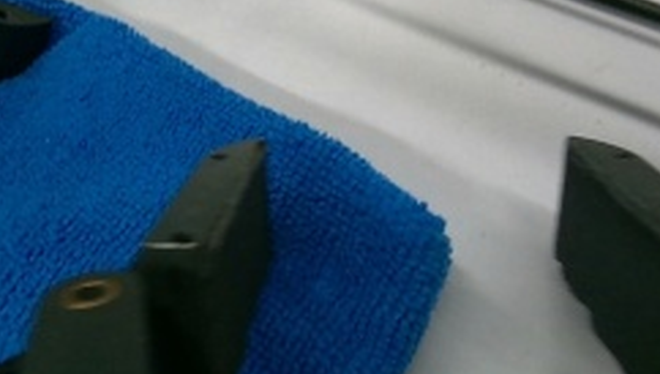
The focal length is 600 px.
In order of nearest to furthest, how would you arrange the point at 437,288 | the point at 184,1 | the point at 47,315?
1. the point at 47,315
2. the point at 437,288
3. the point at 184,1

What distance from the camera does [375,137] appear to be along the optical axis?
137mm

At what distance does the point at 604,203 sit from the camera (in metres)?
0.079

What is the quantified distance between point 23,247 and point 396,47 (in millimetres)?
92

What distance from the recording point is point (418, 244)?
8.5 cm

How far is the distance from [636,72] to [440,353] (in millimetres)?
76

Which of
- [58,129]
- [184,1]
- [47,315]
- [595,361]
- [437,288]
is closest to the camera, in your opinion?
[47,315]

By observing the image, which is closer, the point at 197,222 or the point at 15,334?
the point at 197,222

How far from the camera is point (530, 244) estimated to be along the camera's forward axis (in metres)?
0.118

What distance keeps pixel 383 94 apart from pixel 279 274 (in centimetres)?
6.5

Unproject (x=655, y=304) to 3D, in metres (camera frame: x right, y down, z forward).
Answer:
(0.039, 0.014, 0.069)

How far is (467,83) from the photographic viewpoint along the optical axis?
0.450 feet

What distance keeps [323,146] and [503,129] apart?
54 mm

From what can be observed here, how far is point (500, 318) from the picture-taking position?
0.113m

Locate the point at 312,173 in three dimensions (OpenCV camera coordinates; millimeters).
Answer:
(-3, -2, 93)

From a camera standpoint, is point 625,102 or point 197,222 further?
point 625,102

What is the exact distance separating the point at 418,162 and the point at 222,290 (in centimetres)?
7.0

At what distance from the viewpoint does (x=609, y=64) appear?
0.428 feet

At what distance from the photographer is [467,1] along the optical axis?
0.148m

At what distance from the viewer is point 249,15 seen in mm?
163

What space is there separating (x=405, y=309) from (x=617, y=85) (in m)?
0.079

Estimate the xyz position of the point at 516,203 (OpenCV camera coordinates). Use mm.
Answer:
(39, 3, 122)

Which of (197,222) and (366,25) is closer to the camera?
(197,222)
